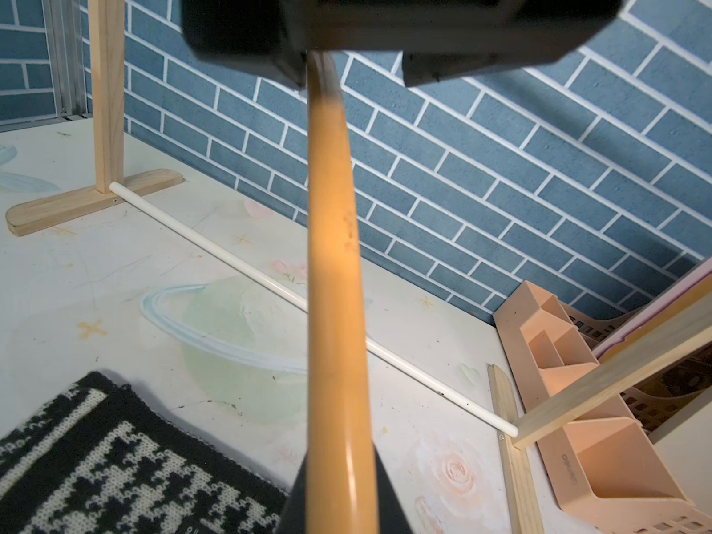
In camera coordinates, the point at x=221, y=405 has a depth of 0.263 meters.
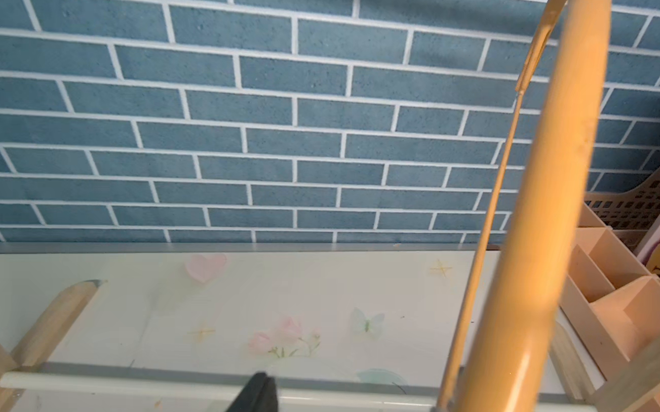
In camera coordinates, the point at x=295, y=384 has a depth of 0.388 meters.
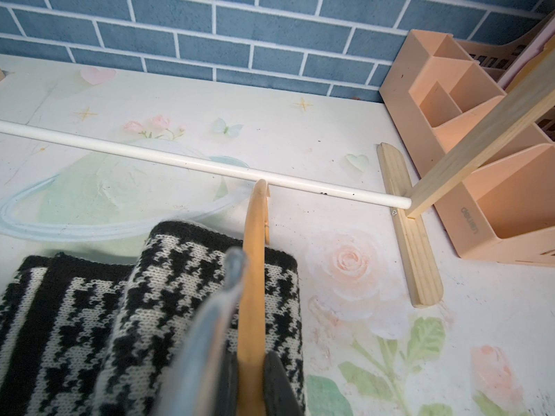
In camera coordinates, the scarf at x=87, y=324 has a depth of 0.152 meters.
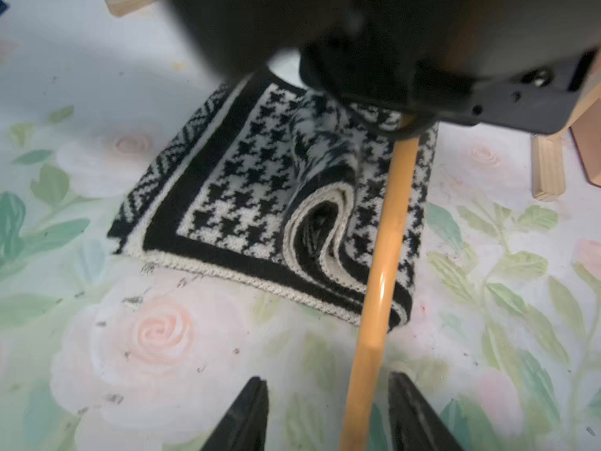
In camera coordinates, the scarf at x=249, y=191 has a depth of 0.233 meters.
